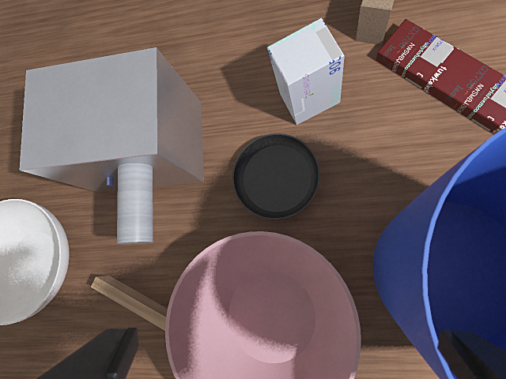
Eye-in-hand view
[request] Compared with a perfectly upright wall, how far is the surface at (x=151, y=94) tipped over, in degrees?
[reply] 90
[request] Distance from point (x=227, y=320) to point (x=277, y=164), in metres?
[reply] 0.138
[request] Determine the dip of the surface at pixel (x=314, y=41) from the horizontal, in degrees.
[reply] 0
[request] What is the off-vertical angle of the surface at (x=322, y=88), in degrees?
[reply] 0
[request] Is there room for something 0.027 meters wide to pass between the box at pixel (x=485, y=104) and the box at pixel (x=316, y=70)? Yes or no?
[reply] yes
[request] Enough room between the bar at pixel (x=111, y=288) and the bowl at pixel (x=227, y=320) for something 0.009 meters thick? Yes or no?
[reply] yes
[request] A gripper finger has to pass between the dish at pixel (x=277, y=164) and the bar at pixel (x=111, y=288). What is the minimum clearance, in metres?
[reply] 0.106
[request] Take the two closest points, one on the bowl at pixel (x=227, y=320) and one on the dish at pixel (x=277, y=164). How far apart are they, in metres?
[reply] 0.027
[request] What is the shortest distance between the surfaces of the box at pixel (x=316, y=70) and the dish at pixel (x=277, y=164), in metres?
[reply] 0.014
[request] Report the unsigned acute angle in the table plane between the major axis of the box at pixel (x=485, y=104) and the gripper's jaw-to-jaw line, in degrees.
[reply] 40
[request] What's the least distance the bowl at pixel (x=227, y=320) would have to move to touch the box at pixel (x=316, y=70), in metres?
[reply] 0.099
